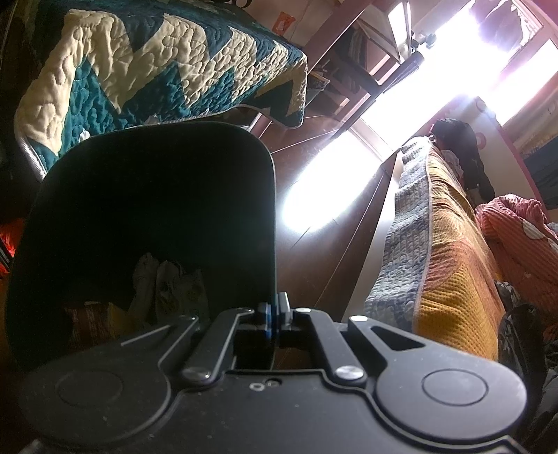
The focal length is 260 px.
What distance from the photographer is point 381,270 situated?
413 mm

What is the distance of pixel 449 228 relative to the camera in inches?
13.75

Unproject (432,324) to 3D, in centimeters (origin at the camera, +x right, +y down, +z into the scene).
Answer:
(16.0, 8.6, 21.8)

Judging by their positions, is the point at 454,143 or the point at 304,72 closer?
the point at 304,72

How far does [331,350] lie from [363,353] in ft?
0.043

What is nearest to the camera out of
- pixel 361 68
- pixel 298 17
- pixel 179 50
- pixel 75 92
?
pixel 75 92

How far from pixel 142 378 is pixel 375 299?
12.64 inches

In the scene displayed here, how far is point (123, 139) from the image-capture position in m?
0.171

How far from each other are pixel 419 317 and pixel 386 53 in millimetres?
1738

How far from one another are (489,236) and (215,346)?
75.5cm

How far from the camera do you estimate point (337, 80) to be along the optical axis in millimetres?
1432

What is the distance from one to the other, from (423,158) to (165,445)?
1.014m

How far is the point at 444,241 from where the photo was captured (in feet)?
1.063

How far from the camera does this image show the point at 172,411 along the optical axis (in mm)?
43

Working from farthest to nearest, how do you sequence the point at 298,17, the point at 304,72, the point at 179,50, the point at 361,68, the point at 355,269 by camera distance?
the point at 361,68, the point at 298,17, the point at 355,269, the point at 304,72, the point at 179,50

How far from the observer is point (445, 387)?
45 millimetres

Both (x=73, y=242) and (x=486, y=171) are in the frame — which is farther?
(x=486, y=171)

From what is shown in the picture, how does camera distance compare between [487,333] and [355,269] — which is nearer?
[487,333]

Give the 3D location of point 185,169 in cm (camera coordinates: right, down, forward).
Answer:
(-7.4, -5.8, 20.4)

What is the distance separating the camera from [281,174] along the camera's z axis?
0.863m

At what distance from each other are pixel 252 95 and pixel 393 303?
557mm

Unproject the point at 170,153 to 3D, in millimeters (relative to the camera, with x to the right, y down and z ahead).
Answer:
(-84, -69, 189)

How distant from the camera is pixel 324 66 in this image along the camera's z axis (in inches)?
49.55
